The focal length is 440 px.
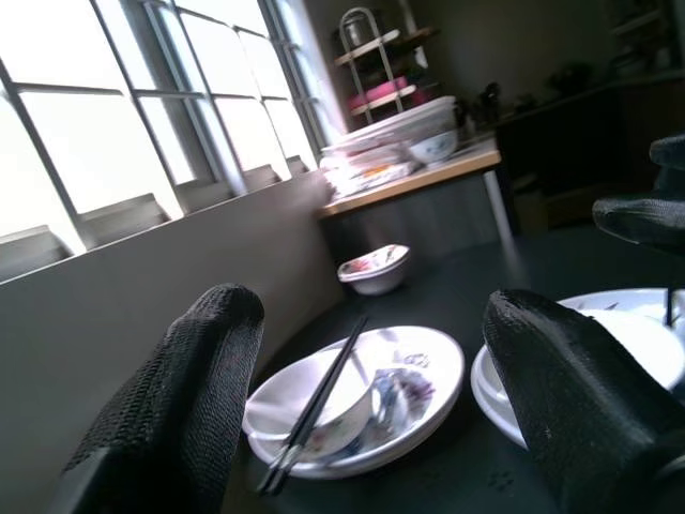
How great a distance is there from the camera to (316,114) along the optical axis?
1353mm

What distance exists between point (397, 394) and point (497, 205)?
54.4 centimetres

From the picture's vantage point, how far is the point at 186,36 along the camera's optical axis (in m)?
0.81

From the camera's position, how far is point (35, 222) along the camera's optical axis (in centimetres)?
51.4

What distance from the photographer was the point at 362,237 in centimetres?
96.7

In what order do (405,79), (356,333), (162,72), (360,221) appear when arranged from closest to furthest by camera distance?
1. (356,333)
2. (162,72)
3. (360,221)
4. (405,79)

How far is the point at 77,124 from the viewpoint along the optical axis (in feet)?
2.00

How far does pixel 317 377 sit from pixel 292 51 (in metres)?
1.13

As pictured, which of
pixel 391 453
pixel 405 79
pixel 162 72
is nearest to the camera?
pixel 391 453

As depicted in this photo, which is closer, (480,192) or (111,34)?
(111,34)

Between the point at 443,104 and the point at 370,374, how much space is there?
0.81m

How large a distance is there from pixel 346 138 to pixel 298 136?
13.3 cm

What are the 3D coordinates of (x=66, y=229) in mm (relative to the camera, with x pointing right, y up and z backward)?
(-323, 38, -505)

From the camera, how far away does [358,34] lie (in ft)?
4.41

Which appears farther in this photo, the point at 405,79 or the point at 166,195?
the point at 405,79

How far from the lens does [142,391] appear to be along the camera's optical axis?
0.06 m

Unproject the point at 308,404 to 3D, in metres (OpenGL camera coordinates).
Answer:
(-0.029, -0.120, -0.366)

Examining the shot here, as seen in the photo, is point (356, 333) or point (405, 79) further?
point (405, 79)

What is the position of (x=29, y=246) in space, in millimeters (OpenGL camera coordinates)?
(-353, 18, -486)

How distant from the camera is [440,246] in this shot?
922 mm

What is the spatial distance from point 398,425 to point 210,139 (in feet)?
2.19

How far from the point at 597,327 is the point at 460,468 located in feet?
0.98

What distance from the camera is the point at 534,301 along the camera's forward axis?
8.6 centimetres
